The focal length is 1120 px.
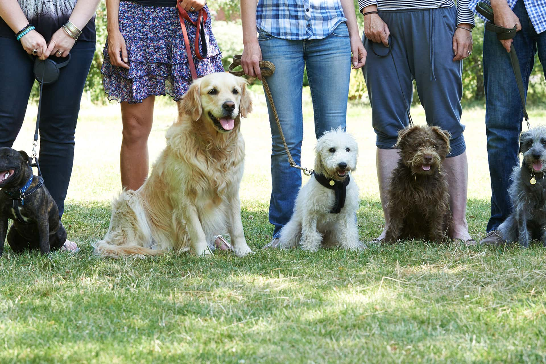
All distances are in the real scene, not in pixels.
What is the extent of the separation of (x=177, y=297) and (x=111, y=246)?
2241 millimetres

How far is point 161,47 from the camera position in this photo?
29.3 feet

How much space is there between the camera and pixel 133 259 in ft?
26.3

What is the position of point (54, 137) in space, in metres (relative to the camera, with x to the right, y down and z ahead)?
(-1.65, -0.34, 8.45)

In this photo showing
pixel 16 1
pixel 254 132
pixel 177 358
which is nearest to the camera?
pixel 177 358

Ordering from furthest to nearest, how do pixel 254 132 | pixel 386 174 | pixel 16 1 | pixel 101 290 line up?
1. pixel 254 132
2. pixel 386 174
3. pixel 16 1
4. pixel 101 290

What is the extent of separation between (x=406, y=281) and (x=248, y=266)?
4.44 feet

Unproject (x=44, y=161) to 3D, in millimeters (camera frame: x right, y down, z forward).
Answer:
(-1750, -158, 8539)

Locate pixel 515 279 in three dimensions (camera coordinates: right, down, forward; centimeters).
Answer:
(139, 56, 643)

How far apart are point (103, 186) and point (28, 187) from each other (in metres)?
9.38

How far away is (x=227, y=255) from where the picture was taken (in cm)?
843

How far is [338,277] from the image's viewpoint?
692 centimetres

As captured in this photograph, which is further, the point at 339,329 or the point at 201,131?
the point at 201,131

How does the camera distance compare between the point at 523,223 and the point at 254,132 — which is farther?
the point at 254,132

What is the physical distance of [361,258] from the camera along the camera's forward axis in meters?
7.84

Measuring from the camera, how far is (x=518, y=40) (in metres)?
8.75

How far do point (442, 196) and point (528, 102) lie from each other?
35.1 metres

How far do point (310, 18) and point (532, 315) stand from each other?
156 inches

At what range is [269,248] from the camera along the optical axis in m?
8.97

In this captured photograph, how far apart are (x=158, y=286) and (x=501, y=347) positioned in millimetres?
2571

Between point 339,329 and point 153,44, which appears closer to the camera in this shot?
point 339,329

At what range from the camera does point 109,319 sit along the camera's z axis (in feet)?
18.2

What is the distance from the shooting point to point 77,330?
17.3ft
